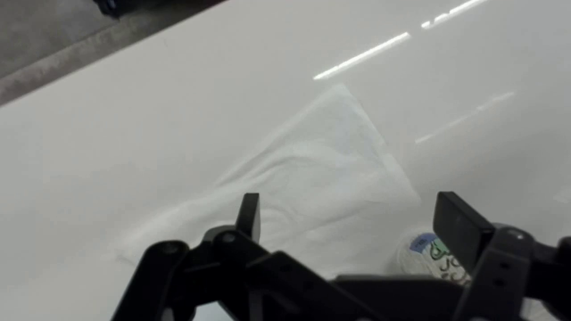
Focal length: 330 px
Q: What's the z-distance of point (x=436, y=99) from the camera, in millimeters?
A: 349 millimeters
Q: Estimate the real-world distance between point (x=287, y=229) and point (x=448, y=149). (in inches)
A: 7.9 inches
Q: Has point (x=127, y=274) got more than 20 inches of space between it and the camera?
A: No
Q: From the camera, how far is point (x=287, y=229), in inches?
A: 14.0 inches
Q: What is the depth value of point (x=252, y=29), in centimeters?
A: 30.4 centimeters
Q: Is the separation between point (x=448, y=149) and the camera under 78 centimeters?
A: Yes
